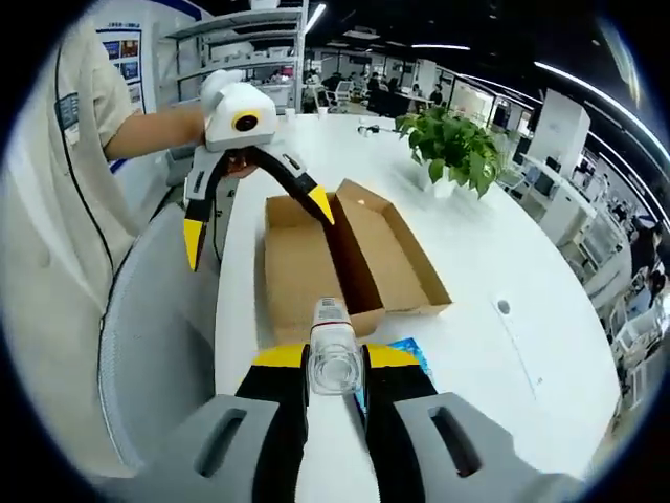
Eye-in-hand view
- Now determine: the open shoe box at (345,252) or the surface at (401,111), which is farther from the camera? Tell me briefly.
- I think the surface at (401,111).
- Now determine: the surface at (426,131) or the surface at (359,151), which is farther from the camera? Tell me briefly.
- I think the surface at (359,151).
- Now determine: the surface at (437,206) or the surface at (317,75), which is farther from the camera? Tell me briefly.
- I think the surface at (317,75).
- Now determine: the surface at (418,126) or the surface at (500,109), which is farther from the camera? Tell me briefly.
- I think the surface at (500,109).
